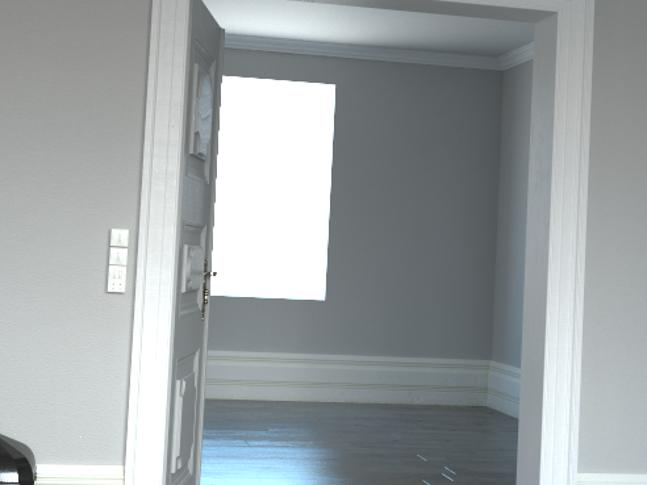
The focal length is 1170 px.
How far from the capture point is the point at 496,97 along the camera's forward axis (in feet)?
30.4

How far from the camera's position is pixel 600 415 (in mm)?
4409

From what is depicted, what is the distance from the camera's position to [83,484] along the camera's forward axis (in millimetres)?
3984

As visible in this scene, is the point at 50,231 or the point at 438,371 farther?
the point at 438,371

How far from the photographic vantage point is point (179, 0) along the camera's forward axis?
13.3 feet

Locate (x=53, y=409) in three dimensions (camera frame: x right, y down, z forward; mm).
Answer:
(-922, 569, 3988)

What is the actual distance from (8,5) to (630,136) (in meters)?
2.34

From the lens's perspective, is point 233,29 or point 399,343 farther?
point 399,343

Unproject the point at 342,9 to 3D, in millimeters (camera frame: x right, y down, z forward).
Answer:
(126, -1542, 7665)

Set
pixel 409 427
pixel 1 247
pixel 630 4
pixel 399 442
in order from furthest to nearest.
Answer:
1. pixel 409 427
2. pixel 399 442
3. pixel 630 4
4. pixel 1 247

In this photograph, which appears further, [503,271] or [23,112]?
[503,271]

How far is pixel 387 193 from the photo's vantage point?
29.8 ft

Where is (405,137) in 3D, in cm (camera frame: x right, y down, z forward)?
(64, -82, 910)

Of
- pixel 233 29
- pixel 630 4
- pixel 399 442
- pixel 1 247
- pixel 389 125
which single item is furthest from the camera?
pixel 389 125

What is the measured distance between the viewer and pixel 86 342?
4012 mm

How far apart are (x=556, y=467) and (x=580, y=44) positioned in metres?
1.57

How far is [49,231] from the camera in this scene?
13.1ft

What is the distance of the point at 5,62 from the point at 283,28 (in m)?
4.61

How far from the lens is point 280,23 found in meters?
8.20

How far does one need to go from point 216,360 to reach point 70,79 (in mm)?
4980

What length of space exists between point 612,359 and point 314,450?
265 centimetres

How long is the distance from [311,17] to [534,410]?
167 inches

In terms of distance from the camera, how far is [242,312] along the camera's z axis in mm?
8830
